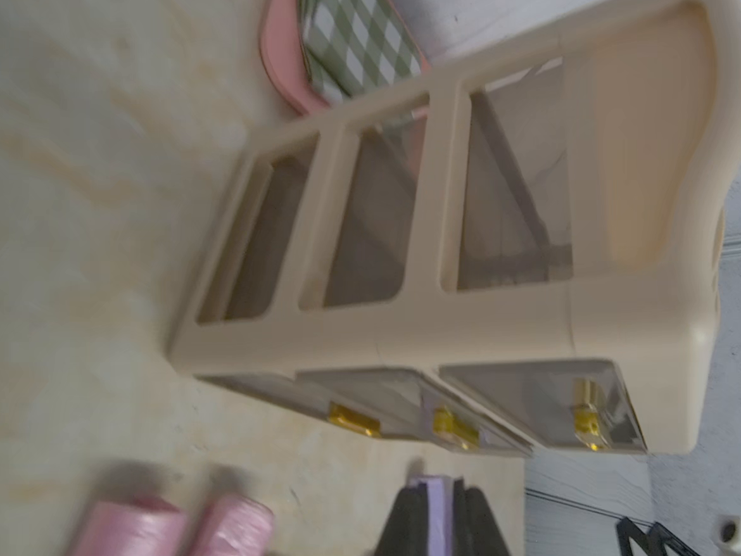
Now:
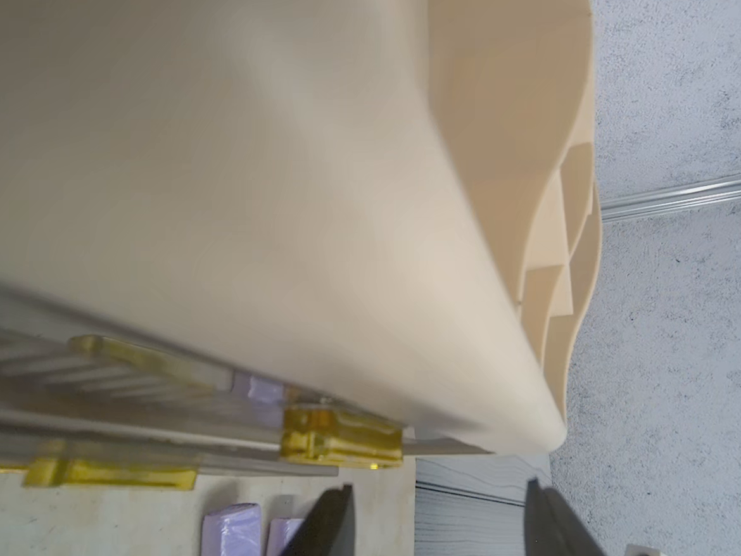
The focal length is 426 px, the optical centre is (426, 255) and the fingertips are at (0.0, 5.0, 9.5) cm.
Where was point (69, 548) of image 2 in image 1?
[355, 481]
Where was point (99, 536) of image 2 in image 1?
[366, 477]
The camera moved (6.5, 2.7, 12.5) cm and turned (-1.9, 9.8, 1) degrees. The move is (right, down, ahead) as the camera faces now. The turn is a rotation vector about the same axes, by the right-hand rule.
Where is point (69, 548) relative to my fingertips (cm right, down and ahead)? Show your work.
Same point in image 1: (355, 481)
Lens distortion: small
Without the rotation = (355, 481) rotated by (1.9, -9.8, -1) degrees = (283, 474)
Parallax in x = 283 − 69 = 214 px
Pixels from centre = 283 − 426 = -143 px
Depth = (focal length × move right − pixels from centre × move ahead) / parallax = (426 × 6.5 − (-143) × 12.5) / 214 = (2769 − (-1787.5)) / 214 = 4556.5 / 214 = 21.3 cm
Right of the camera ≈ -18.0 cm
Down from the camera ≈ 13.7 cm
From the fingertips = (right, down, depth) − fingertips = (-18.0, 13.7, 21.3) − (0.0, 5.0, 9.5) = (-18.0, 8.7, 11.8) cm
Is that point where the fingertips would close? no
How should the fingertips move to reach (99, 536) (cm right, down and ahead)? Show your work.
Same point in image 1: (366, 477)
Lens distortion: small
Without the rotation = (366, 477) rotated by (1.9, -9.8, -1) degrees = (295, 469)
Parallax in x = 295 − 99 = 196 px
Pixels from centre = 295 − 426 = -131 px
Depth = (focal length × move right − pixels from centre × move ahead) / parallax = (426 × 6.5 − (-131) × 12.5) / 196 = (2769 − (-1637.5)) / 196 = 4406.5 / 196 = 22.5 cm
Right of the camera ≈ -17.4 cm
Down from the camera ≈ 13.9 cm
From the fingertips = (right, down, depth) − fingertips = (-17.4, 13.9, 22.5) − (0.0, 5.0, 9.5) = (-17.4, 8.9, 13.0) cm
Is that point where the fingertips would close? no
